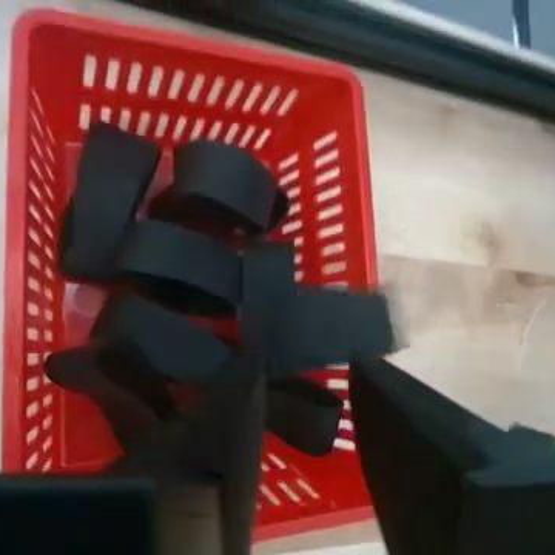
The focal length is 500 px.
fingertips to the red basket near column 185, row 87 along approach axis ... 3.5 inches
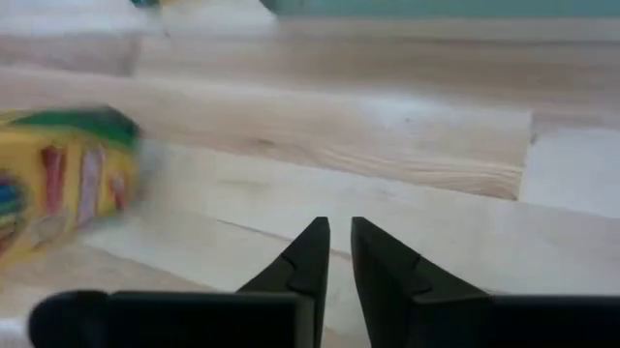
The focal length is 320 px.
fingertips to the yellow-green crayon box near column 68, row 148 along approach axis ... 2.7 inches
